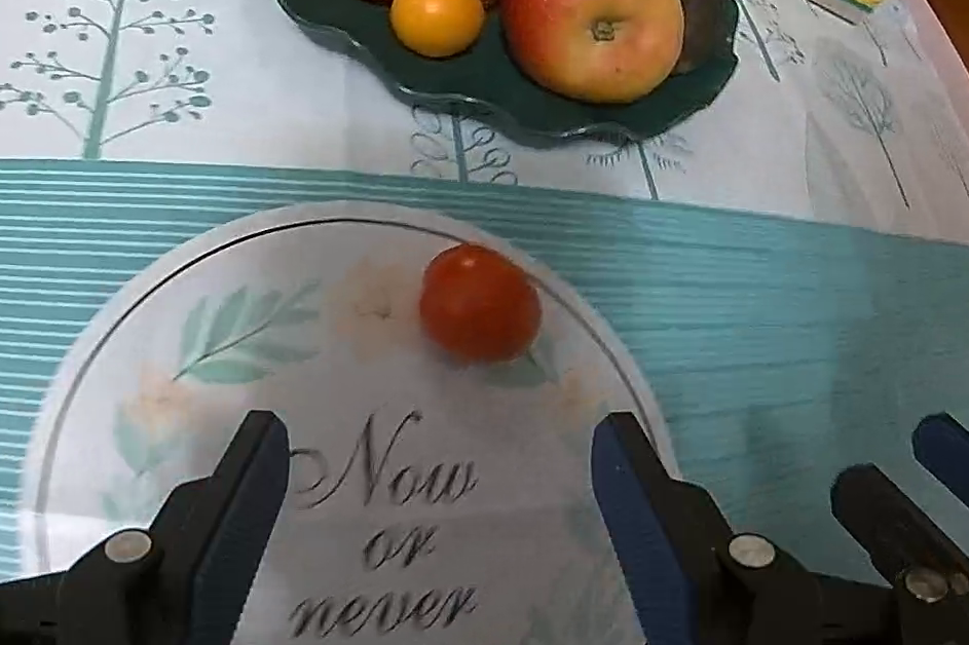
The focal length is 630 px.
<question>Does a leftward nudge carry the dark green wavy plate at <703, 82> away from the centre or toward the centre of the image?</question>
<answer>Toward the centre</answer>
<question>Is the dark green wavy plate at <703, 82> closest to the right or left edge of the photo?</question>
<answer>Right</answer>
